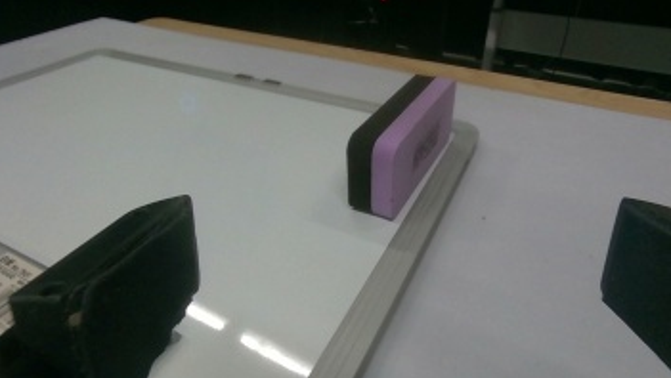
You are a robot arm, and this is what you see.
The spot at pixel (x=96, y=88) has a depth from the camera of 16.1 in.
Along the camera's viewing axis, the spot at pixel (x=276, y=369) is 6.9 in out.
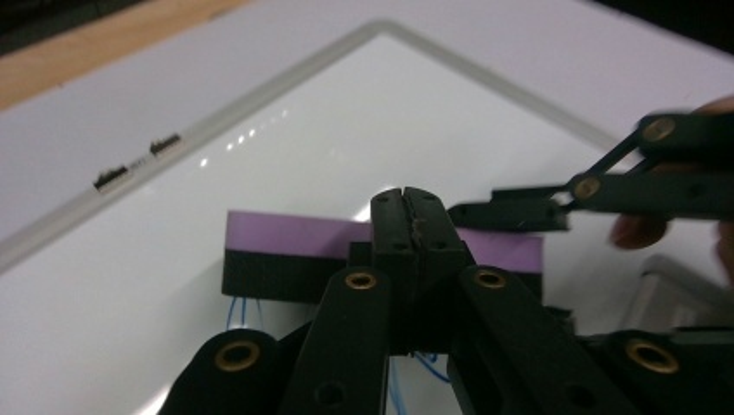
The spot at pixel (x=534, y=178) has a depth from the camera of 8.9 in.
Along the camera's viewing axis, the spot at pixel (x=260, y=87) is 9.9 in out.
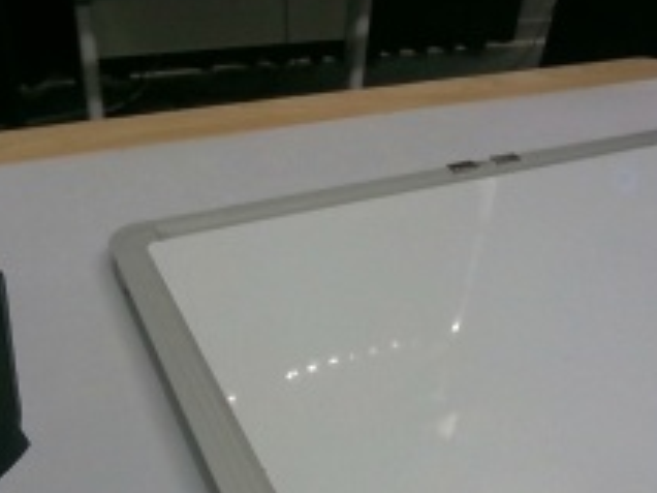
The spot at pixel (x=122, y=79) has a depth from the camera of 78.9 in.
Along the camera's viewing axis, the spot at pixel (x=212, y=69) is 84.5 in out.
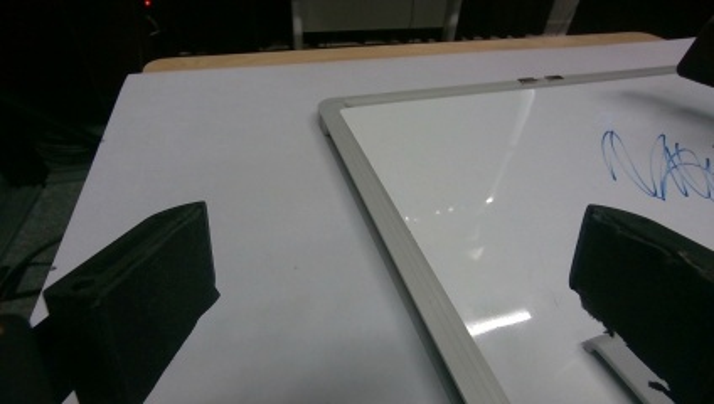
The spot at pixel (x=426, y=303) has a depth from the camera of 6.7 in.
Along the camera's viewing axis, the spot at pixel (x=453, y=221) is 8.4 in out.
